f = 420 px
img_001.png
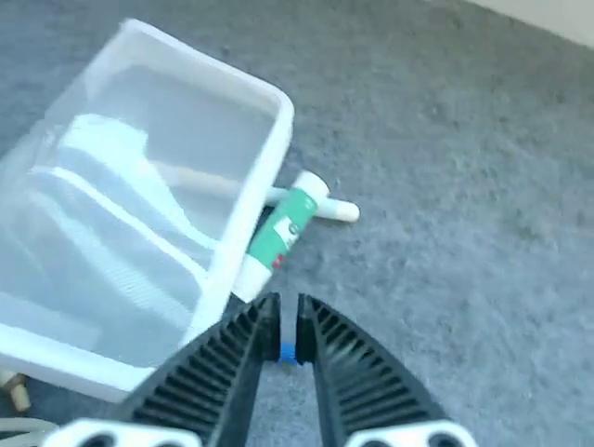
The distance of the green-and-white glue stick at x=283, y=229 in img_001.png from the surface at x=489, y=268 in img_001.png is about 139mm.
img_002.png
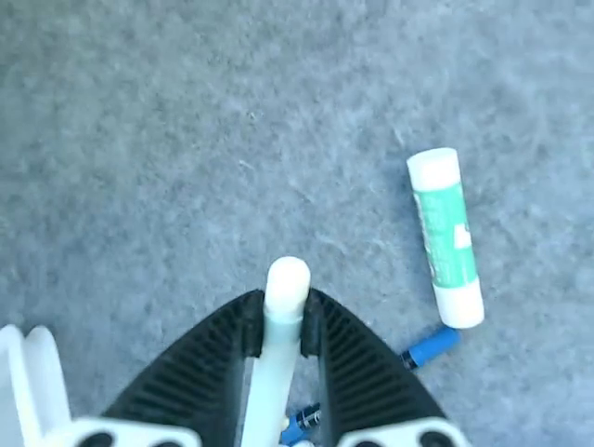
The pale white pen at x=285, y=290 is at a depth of 119mm.
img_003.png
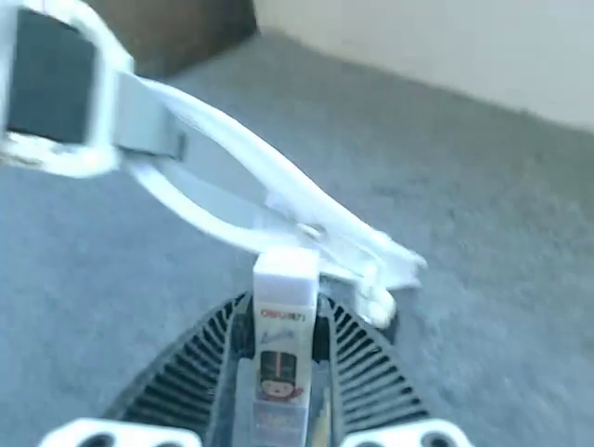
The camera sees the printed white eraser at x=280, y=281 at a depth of 113mm.
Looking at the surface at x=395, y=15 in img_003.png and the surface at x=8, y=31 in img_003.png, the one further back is the surface at x=395, y=15 in img_003.png.
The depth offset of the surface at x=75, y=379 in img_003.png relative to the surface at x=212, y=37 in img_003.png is -390mm.
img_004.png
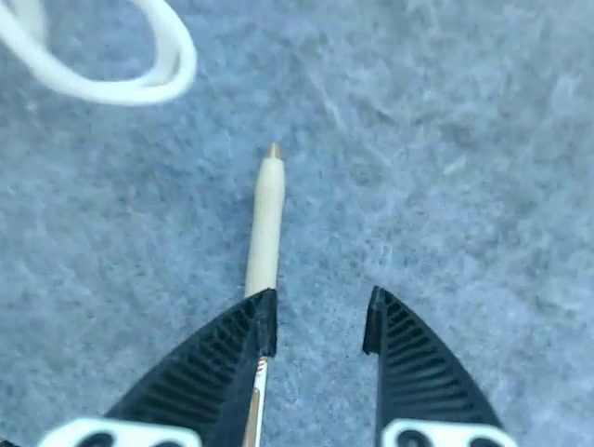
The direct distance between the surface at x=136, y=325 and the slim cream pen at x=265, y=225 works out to 68mm.
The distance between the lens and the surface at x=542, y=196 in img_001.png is 309mm.
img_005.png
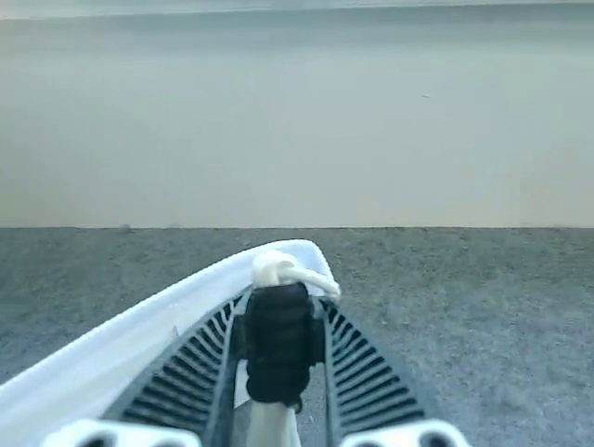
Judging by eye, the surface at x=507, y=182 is 473mm from the camera.
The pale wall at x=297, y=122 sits 448mm from the camera.
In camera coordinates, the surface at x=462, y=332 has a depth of 348mm.
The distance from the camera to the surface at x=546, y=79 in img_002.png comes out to 169mm.
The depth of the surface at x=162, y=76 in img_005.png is 428mm.
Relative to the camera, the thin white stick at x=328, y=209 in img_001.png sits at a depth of 261mm.
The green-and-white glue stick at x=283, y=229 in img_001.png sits 233mm from the camera.
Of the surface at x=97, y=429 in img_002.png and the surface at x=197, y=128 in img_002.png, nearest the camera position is the surface at x=97, y=429 in img_002.png.
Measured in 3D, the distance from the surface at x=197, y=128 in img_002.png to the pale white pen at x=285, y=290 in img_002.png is 102mm.
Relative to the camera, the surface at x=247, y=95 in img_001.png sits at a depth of 309mm.
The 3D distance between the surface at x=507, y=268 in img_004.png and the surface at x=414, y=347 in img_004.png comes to 63mm.
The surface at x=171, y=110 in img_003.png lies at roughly 167mm from the camera.
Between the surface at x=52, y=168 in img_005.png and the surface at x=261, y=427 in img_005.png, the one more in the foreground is the surface at x=261, y=427 in img_005.png.
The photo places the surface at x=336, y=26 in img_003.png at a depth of 600mm.
